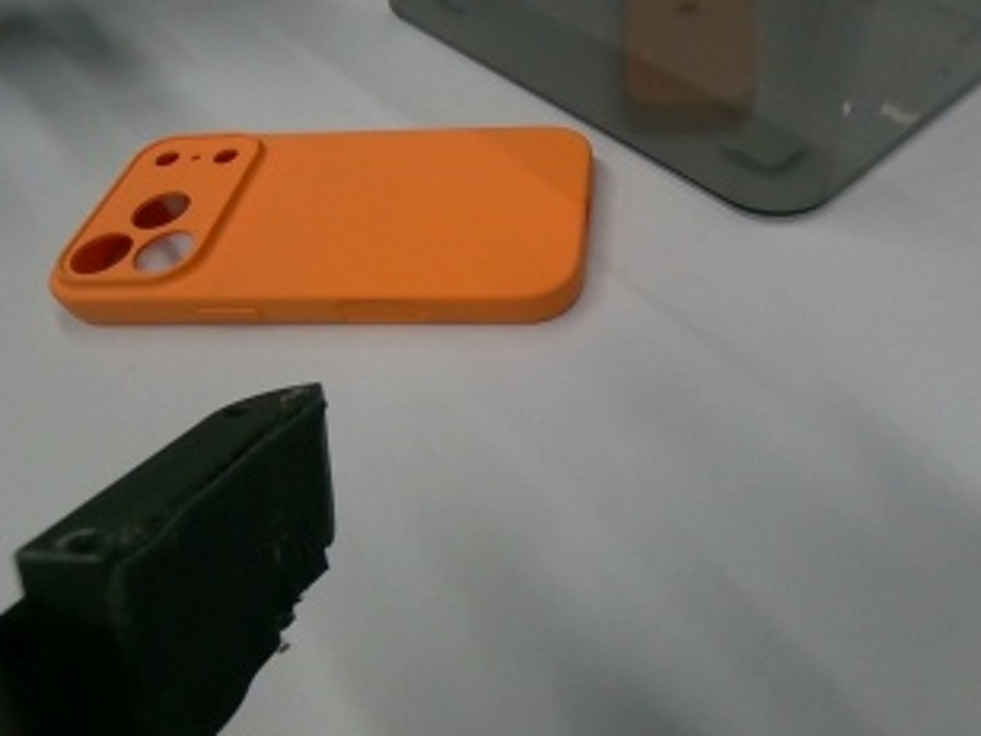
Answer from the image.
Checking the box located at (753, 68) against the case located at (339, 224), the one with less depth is the case.
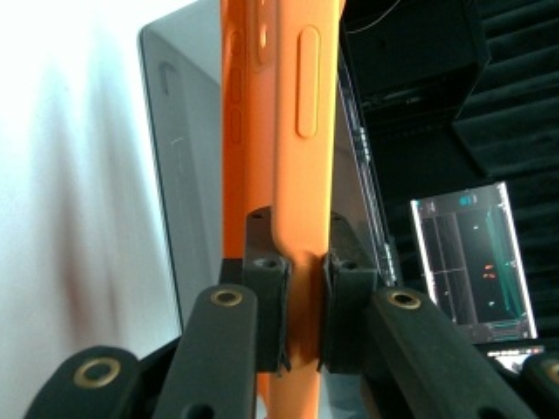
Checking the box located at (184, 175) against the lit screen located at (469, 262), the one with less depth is the box.
